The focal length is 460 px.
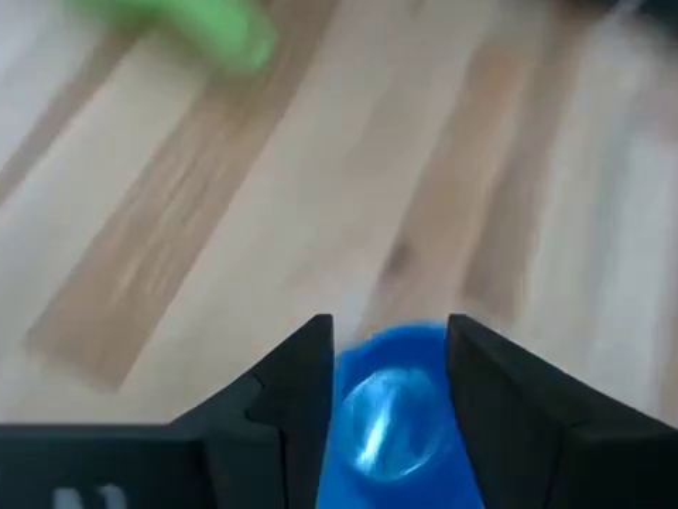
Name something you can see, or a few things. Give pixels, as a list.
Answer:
- blue cup [387, 423]

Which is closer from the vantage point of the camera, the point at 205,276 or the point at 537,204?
the point at 205,276

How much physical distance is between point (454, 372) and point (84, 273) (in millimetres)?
181

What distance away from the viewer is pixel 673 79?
346 mm

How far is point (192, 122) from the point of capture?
0.805 ft

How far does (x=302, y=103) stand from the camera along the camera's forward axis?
0.265 meters

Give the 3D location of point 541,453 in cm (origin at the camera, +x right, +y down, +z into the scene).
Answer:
(2.8, 2.7, 6.2)

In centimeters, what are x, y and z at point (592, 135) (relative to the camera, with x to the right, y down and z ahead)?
(17.3, -8.1, 30.9)

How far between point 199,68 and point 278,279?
0.128 metres

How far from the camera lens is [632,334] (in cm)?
26.6

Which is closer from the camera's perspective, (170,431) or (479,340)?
(170,431)

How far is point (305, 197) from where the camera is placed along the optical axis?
0.808 ft

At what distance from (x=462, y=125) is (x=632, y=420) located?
0.251m

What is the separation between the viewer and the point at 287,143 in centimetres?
25.4

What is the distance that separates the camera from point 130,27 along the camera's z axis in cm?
25.5

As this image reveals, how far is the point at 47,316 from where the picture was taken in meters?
0.201

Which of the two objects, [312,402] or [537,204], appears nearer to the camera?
[312,402]

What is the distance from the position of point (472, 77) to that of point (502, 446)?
277mm
